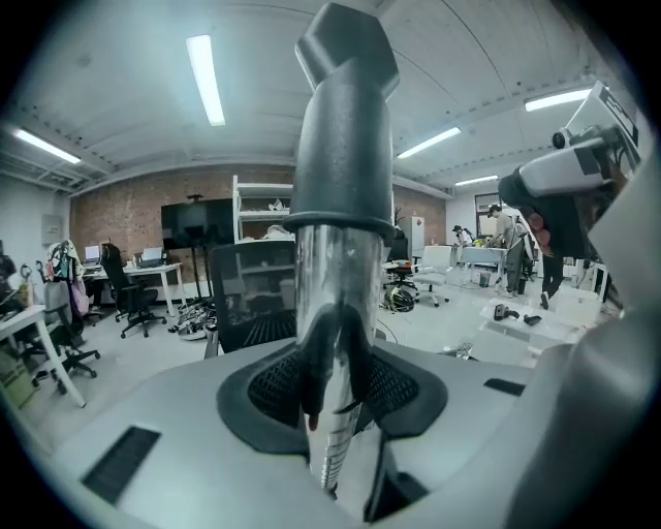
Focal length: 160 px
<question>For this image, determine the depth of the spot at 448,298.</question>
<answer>245.9 centimeters</answer>
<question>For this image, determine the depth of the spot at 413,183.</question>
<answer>408.7 centimeters</answer>
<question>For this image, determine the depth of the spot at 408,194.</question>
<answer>452.6 centimeters</answer>
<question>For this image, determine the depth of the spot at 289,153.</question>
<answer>304.7 centimeters</answer>
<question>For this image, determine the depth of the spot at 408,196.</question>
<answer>453.3 centimeters</answer>
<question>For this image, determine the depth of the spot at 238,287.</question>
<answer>61.7 centimeters</answer>
